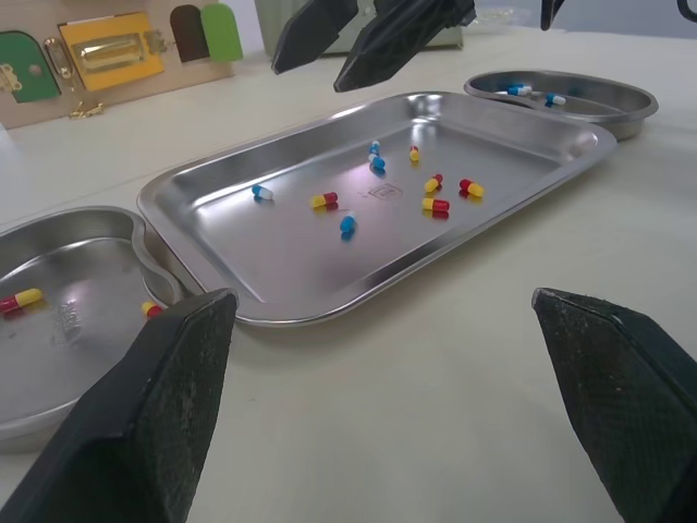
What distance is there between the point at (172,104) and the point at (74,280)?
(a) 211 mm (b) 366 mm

b

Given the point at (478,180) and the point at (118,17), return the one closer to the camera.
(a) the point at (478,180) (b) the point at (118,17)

a

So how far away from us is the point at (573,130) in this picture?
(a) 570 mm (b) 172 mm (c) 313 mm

c

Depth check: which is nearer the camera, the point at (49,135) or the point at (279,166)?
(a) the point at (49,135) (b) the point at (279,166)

b

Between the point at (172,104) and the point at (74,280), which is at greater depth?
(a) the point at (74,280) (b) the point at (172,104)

b

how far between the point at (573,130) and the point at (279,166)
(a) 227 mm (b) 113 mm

a

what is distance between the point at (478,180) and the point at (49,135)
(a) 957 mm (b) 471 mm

b

